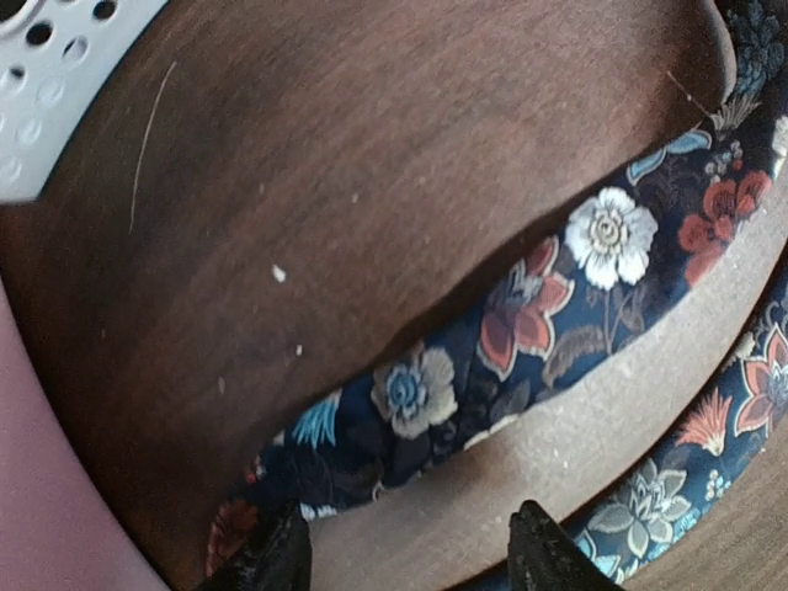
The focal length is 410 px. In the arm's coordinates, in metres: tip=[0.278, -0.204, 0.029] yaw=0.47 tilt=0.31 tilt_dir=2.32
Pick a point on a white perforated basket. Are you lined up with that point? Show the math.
White perforated basket: at (86, 40)
Spot straight below the gripper: (416, 476)
Offset right in the image ≈ -0.094 m
Offset up in the image ≈ 0.132 m
Image right, in the arm's axes = (cos(yaw), sin(yaw)) = (cos(0.47), sin(0.47)) = (0.892, 0.453)
Image up, in the arm's axes = (-sin(yaw), cos(yaw)) = (-0.453, 0.892)
Move = offset right × image right + offset up × image up = -0.094 × (0.892, 0.453) + 0.132 × (-0.453, 0.892) = (-0.144, 0.075) m
Target = tip + move = (0.278, -0.204) + (-0.144, 0.075) = (0.134, -0.129) m
Length of the move = √((-0.144)² + 0.075²) = 0.162 m
Lined up (within 0.02 m)? 0.162 ≥ 0.02, so no
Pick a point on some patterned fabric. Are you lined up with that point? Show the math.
Patterned fabric: at (644, 237)
Spot straight below the gripper: (416, 476)
Offset right in the image ≈ 0.057 m
Offset up in the image ≈ 0.070 m
Image right, in the arm's axes = (cos(yaw), sin(yaw)) = (cos(0.47), sin(0.47)) = (0.892, 0.453)
Image up, in the arm's axes = (-sin(yaw), cos(yaw)) = (-0.453, 0.892)
Move = offset right × image right + offset up × image up = 0.057 × (0.892, 0.453) + 0.070 × (-0.453, 0.892) = (0.019, 0.088) m
Target = tip + move = (0.278, -0.204) + (0.019, 0.088) = (0.297, -0.116) m
Length of the move = √(0.019² + 0.088²) = 0.090 m
Lined up (within 0.02 m)? 0.090 ≥ 0.02, so no
